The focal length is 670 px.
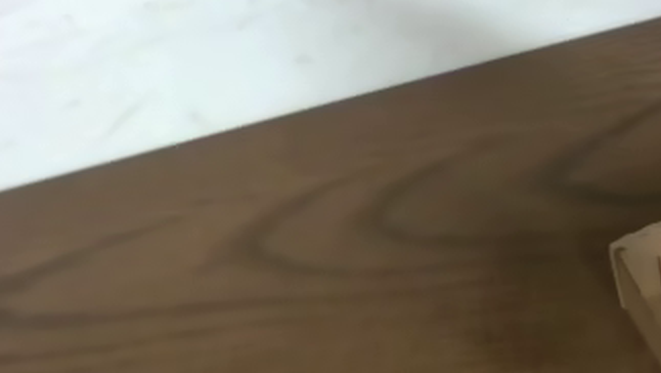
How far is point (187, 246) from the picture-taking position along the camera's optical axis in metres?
0.460

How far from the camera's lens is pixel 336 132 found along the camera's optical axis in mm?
467

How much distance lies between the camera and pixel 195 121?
1.629 ft

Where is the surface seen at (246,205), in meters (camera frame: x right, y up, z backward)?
(-0.054, -0.014, -0.461)

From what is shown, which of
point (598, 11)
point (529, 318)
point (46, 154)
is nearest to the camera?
point (529, 318)

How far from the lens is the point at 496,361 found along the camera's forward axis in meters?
0.343

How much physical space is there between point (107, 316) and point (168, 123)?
0.456 feet

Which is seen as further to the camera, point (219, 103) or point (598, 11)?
point (219, 103)

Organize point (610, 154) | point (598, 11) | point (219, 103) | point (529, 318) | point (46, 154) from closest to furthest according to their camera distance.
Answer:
point (529, 318) < point (610, 154) < point (598, 11) < point (219, 103) < point (46, 154)

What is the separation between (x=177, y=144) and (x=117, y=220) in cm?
6.8

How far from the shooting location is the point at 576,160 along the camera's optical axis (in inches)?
15.32

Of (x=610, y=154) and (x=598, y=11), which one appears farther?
(x=598, y=11)

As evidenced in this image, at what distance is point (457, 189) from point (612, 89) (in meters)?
0.119

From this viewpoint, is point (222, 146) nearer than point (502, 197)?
No

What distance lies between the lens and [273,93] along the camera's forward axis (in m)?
0.475

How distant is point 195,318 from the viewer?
0.428m

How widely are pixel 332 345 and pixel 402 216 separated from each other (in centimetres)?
9.0

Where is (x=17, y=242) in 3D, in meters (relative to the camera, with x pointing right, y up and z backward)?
(-0.221, -0.042, -0.517)

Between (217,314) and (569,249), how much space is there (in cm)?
21.8

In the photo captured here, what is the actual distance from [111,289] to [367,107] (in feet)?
0.686

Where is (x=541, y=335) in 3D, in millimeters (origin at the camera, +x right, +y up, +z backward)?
(113, -80, -342)

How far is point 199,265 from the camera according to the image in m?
0.449

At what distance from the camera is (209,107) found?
19.10 inches
